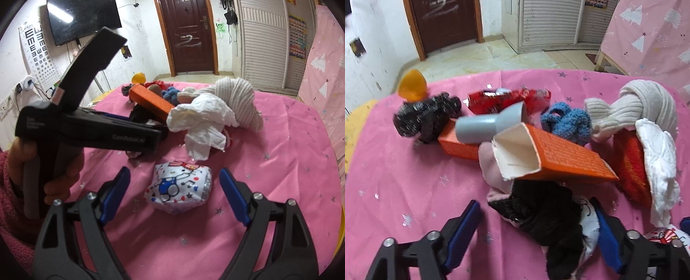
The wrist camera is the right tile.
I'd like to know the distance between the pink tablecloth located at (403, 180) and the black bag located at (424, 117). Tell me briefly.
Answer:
Around 2.5 inches, point to point.
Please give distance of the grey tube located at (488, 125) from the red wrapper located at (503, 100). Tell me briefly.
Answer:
~0.9 inches
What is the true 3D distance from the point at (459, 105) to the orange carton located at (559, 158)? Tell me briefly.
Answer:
roughly 4.7 inches
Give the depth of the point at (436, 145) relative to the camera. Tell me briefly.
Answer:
Depth: 5.9 inches.
